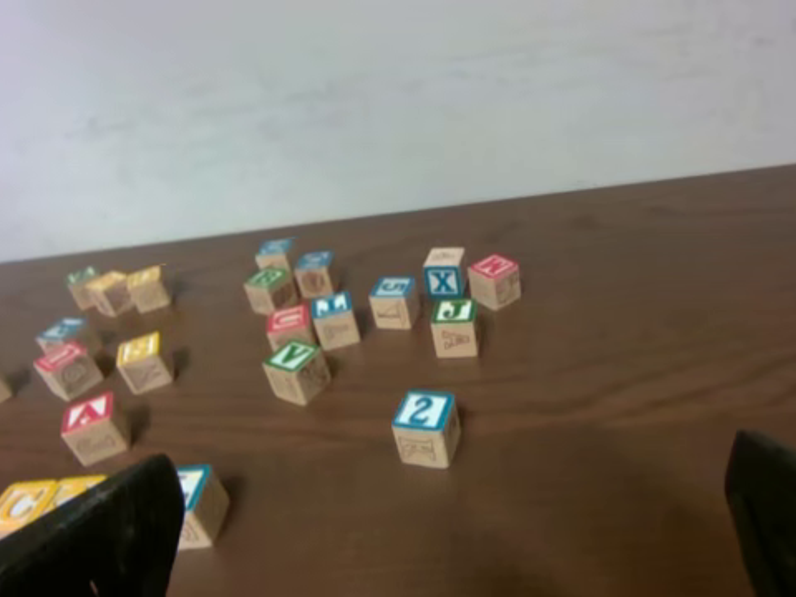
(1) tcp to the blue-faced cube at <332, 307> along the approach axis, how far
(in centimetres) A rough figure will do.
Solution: 30
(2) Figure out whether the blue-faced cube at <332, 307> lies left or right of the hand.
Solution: left
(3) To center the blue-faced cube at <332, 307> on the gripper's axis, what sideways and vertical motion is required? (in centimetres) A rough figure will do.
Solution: 8 left / 11 down
